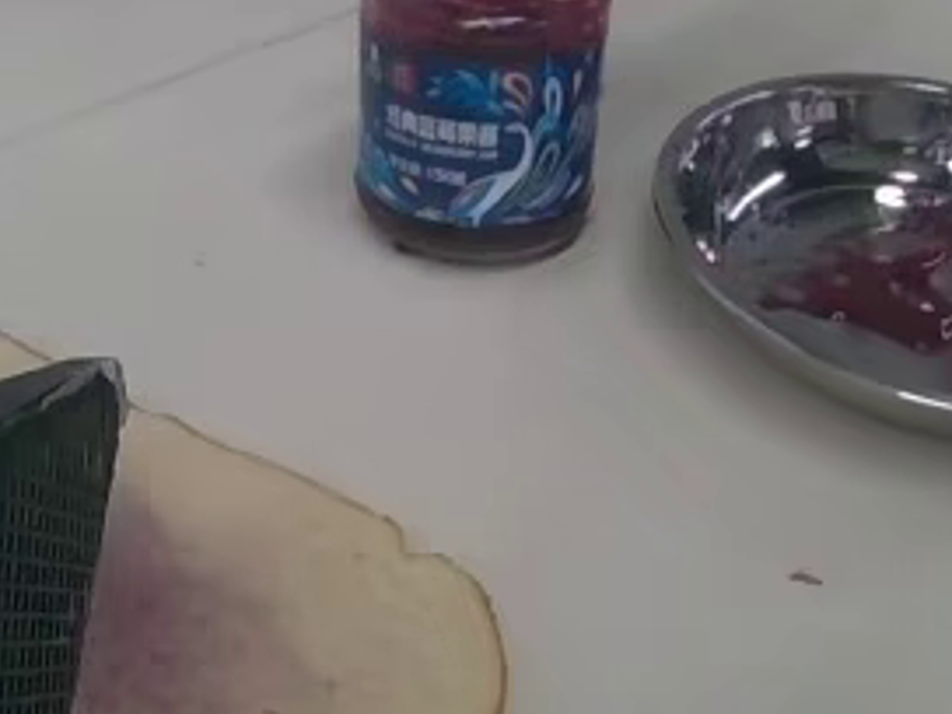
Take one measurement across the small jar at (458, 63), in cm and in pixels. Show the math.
Real span ≈ 5.4 cm
Edges: (361, 53), (601, 78)
Span in the image = √((601 − 361)² + (78 − 53)²) = 241 px
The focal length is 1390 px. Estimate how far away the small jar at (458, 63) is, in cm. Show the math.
Distance from the camera = focal length × real span ÷ span in the image = 1390 × 5.4 ÷ 241 = 31.1 cm
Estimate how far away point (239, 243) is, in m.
0.327
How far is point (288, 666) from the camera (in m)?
0.218
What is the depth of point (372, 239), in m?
0.332
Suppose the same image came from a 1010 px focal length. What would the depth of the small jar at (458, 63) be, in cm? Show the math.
Distance from the camera = focal length × real span ÷ span in the image = 1010 × 5.4 ÷ 241 = 22.6 cm
